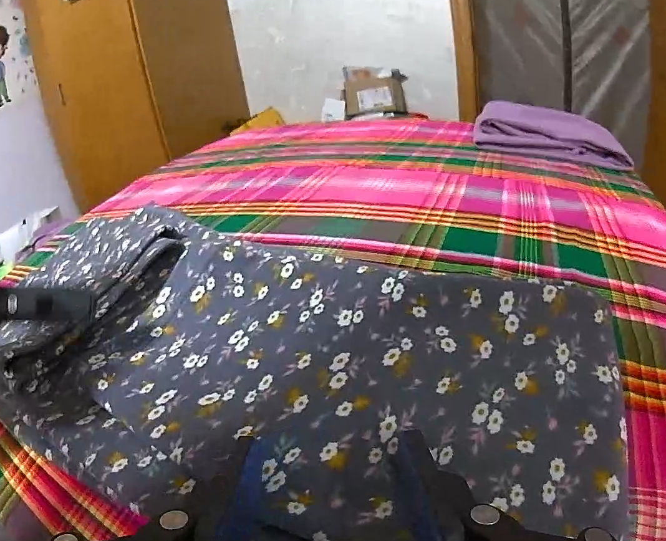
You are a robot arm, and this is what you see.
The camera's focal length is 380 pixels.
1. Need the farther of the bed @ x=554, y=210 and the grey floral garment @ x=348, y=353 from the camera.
The bed is further away.
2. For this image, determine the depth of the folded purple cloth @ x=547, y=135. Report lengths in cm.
I'd estimate 44.1 cm.
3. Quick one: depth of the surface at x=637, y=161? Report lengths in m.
Estimated at 1.304 m.
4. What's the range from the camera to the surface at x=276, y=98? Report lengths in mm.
1640 mm.
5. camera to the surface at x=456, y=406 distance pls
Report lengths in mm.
Somewhere near 124 mm.
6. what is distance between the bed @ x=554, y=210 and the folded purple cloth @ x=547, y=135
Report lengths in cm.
About 23.0 cm apart.
